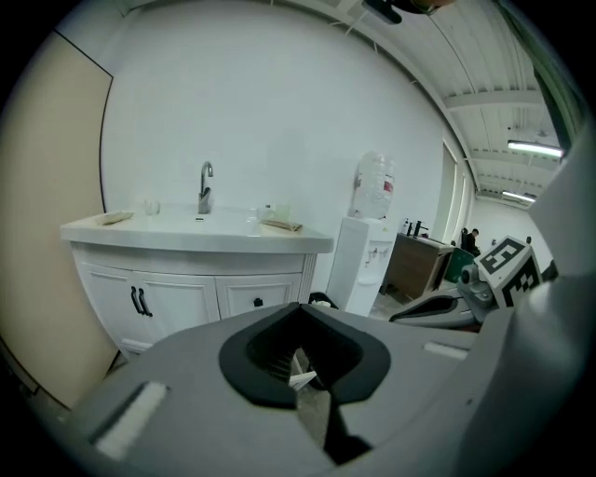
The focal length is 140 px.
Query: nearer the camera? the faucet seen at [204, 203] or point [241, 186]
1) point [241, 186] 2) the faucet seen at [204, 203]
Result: 2
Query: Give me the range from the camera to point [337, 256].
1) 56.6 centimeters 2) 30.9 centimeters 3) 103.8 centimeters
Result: 3
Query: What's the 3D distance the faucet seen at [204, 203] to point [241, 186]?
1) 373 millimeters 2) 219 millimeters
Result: 2
